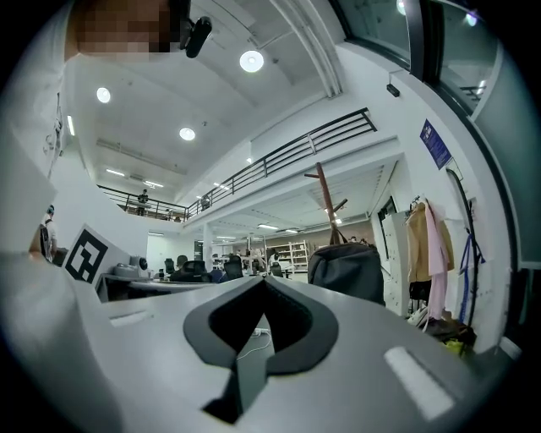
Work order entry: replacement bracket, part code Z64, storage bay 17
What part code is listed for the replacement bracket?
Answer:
Z64
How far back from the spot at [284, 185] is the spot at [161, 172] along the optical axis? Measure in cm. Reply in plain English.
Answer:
213 cm, approximately.
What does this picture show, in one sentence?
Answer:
It is a fisheye view from a gripper over a light-coloured table in a bright, two-level workspace.
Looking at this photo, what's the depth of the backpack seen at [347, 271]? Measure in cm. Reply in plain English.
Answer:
Depth: 41 cm.
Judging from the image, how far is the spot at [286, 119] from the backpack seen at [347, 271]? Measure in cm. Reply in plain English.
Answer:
roughly 427 cm
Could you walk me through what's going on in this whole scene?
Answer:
A gripper with dark jaws hovers over a pale tabletop in a large, white-walled indoor space with a railed upper level. A black bag sits on the table, and clothes hang on the right. Further back there are desks, chairs and shelves under ceiling lights.
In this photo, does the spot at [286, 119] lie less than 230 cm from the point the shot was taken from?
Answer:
nope
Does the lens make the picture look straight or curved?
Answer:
Curved, with strong fisheye distortion
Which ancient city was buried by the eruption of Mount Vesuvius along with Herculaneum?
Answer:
Pompeii was buried by the eruption in AD 79.
